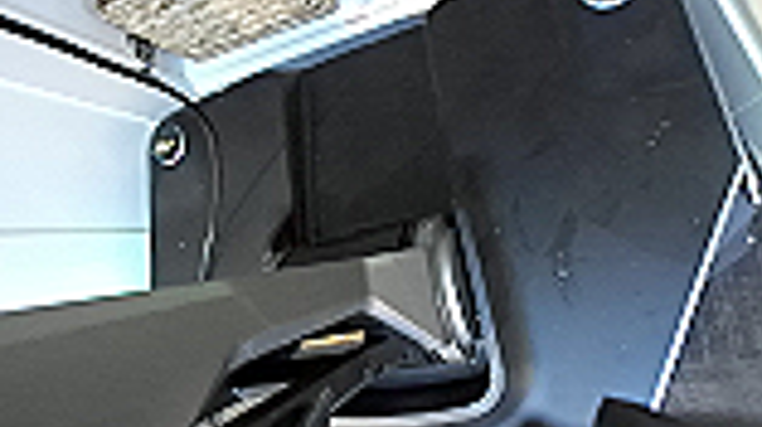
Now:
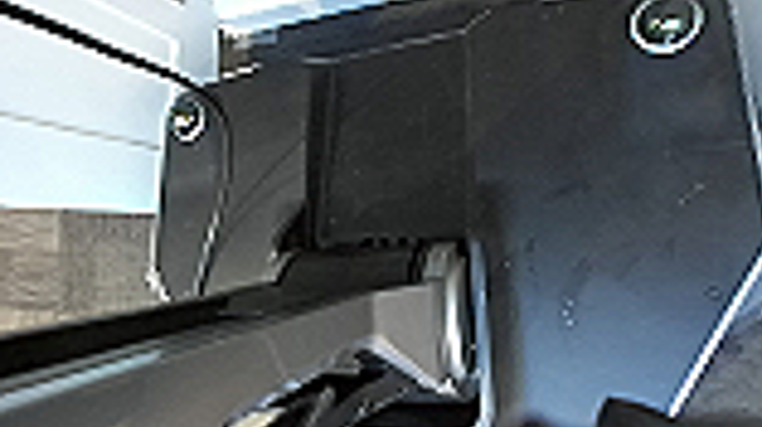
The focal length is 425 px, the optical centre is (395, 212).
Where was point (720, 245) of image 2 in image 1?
[694, 176]
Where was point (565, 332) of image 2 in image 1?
[560, 284]
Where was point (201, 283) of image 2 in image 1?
hidden
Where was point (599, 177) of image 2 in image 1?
[570, 132]
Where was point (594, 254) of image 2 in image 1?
[577, 206]
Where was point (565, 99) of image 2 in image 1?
[526, 65]
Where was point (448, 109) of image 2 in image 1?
[419, 95]
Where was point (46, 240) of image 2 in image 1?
hidden
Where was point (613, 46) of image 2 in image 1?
[564, 6]
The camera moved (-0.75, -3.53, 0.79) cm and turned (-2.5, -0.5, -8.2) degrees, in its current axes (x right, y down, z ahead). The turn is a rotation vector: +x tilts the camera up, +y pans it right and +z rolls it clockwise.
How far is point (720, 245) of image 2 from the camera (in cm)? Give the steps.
Match in image 1: (694, 176)
Lens distortion: small
With the camera's turn undone = (694, 176) rotated by (2.5, 0.5, 8.2) degrees = (704, 201)
Parallax in y = 201 - 245 = -44 px
Pixels from centre = 201 - 212 = -11 px
Depth = (focal length * move down - pixels from centre * move ahead) / parallax = (425 * (-3.53) - (-11) * 0.79) / (-44) = (-1500.25 - (-8.69)) / (-44) = -1491.56 / (-44) = 33.9 cm
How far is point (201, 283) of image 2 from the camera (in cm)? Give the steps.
Match in image 1: hidden, so can't triangulate
Estimated depth ≈ 51.3 cm
